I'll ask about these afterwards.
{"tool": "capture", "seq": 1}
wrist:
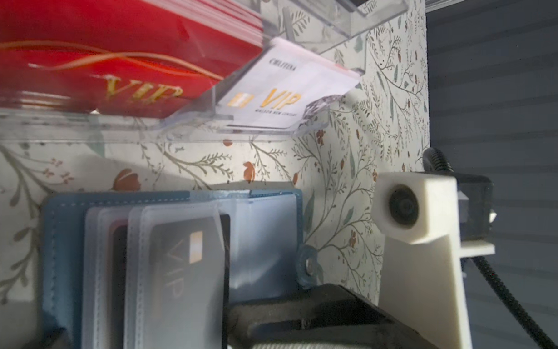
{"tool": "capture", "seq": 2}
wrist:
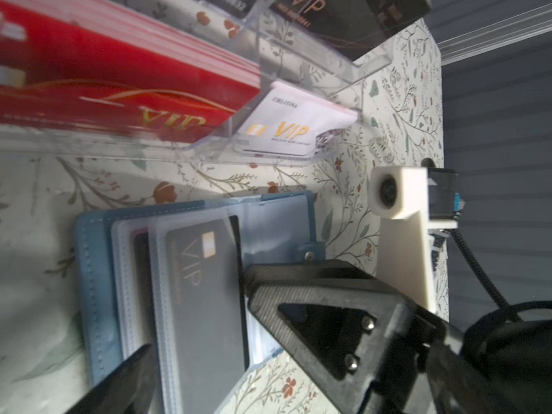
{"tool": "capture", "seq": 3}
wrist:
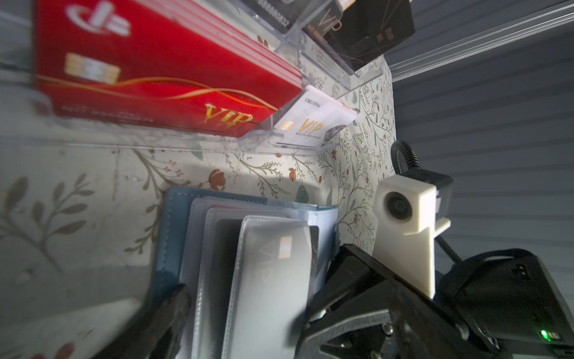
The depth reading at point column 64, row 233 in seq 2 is 11.1 cm.
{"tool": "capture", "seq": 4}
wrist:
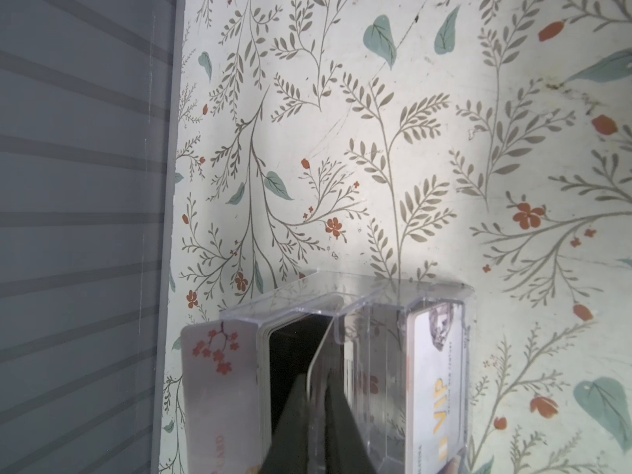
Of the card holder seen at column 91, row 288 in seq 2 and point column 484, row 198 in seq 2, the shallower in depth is the card holder seen at column 91, row 288 in seq 2.
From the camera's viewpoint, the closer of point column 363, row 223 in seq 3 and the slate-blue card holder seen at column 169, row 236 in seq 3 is the slate-blue card holder seen at column 169, row 236 in seq 3.
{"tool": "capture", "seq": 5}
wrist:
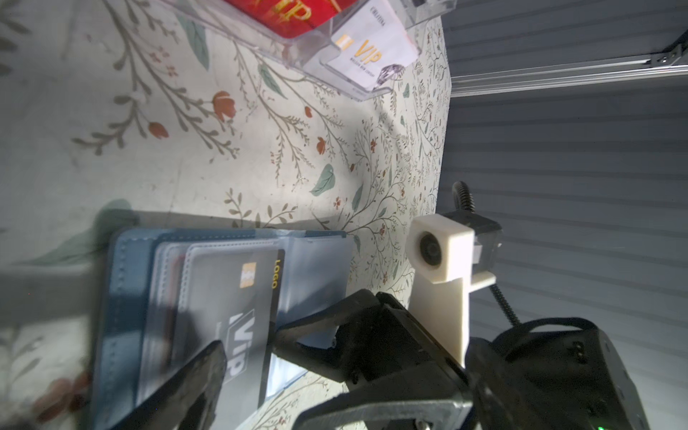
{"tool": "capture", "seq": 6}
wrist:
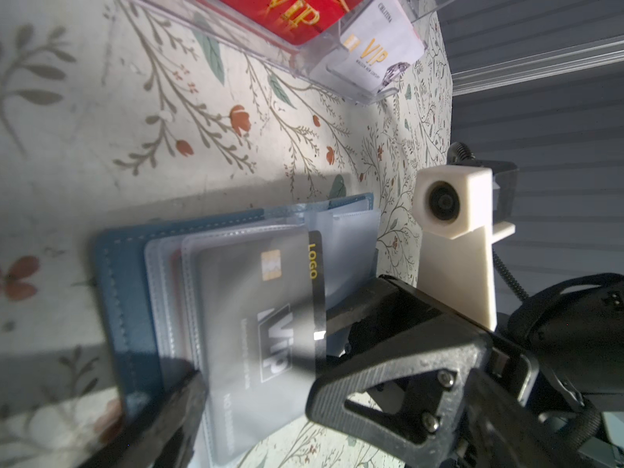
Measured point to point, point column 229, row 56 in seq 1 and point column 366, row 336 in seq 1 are 12.1 cm apart.
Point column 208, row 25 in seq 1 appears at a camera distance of 7.3 cm.
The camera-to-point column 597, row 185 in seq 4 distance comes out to 12.8 cm.
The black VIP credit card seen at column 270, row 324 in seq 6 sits 11.6 cm from the camera.
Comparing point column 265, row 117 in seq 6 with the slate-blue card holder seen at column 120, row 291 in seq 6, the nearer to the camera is the slate-blue card holder seen at column 120, row 291 in seq 6.
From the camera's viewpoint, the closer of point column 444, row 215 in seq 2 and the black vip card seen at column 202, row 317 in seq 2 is the black vip card seen at column 202, row 317 in seq 2.
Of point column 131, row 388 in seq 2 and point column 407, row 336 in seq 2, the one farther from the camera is point column 407, row 336 in seq 2.
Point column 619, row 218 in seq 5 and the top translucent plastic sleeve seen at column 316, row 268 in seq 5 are 74.3 cm apart.
